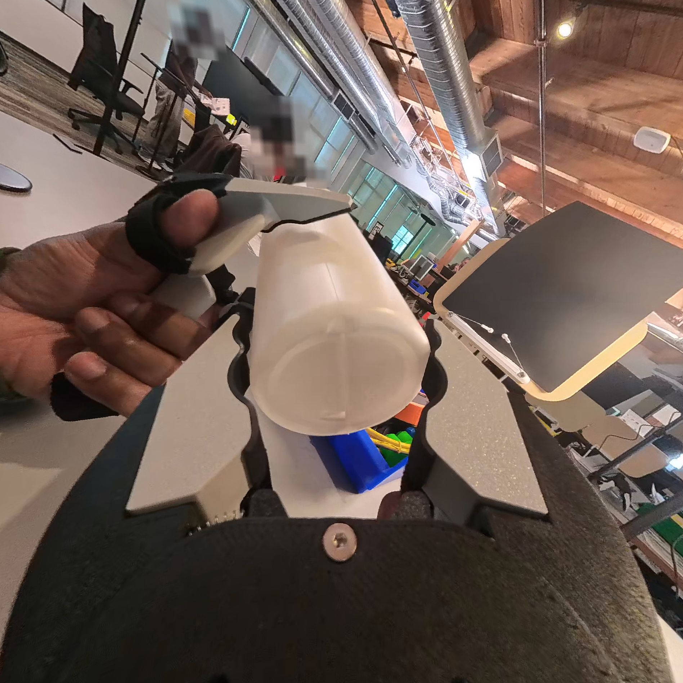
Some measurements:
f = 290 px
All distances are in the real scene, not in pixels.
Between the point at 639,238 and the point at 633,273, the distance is eleven centimetres.
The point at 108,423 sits twenty centimetres from the camera.
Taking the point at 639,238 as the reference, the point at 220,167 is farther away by one hundred sixty-two centimetres.
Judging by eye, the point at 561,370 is fifty-five centimetres from the camera.
